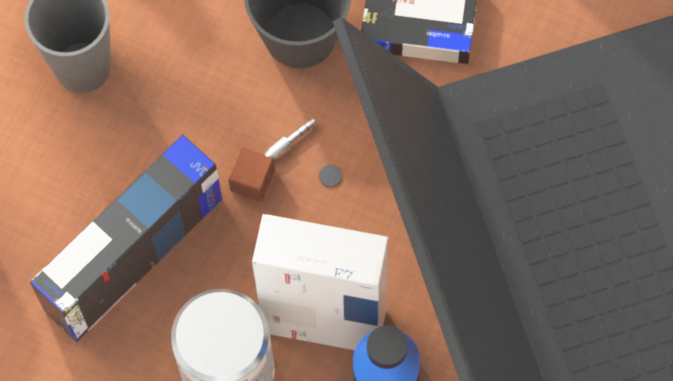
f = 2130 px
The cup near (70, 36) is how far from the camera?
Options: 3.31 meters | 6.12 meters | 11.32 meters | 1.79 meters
1.79 meters
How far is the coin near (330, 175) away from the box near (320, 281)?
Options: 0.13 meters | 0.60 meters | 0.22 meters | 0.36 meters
0.22 meters
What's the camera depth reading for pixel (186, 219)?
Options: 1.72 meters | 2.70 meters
1.72 meters
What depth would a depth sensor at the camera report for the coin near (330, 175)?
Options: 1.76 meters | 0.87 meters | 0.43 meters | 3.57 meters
1.76 meters
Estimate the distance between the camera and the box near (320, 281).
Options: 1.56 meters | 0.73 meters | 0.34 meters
1.56 meters
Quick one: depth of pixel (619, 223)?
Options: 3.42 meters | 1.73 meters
1.73 meters
